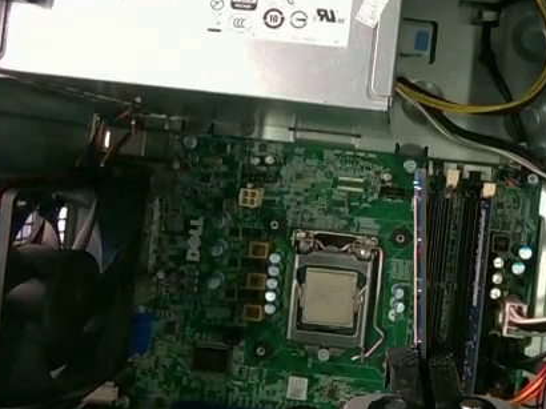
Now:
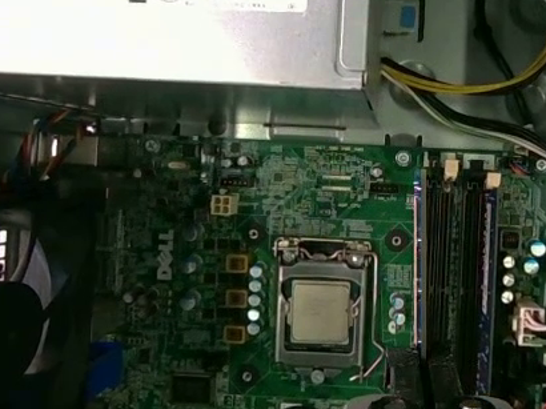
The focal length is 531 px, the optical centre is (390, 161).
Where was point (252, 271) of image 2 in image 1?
[271, 257]
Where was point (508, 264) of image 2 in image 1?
[497, 264]
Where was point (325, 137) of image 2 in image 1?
[342, 143]
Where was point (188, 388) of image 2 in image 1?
[208, 358]
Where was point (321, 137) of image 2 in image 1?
[339, 143]
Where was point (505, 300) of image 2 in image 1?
[493, 296]
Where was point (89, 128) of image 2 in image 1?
[135, 122]
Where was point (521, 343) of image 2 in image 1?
[505, 334]
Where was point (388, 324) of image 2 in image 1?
[388, 311]
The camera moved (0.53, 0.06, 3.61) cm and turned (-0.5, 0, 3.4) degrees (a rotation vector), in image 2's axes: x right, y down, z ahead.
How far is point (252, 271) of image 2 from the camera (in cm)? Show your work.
Match in image 1: (271, 257)
Lens distortion: small
With the camera's turn undone = (271, 257) rotated by (0.5, 0, -3.4) degrees = (277, 259)
Shift in x = 277 - 252 = 25 px
Pixels from centre = 277 - 390 = -113 px
Depth = (focal length · move right - pixels from centre · move ahead) / shift = (531 · 0.53 - (-113) · 3.61) / 25 = (281.43 - (-407.93)) / 25 = 689.36 / 25 = 27.6 cm
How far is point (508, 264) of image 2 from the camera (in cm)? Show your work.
Match in image 1: (497, 264)
Lens distortion: small
With the camera's turn undone = (497, 264) rotated by (0.5, 0, -3.4) degrees = (503, 253)
Shift in y = 253 - 264 = -11 px
Pixels from centre = 253 - 161 = 92 px
Depth = (focal length · move down - pixels from centre · move ahead) / shift = (531 · 0.06 - 92 · 3.61) / (-11) = (31.86 - 332.12) / (-11) = -300.26 / (-11) = 27.3 cm
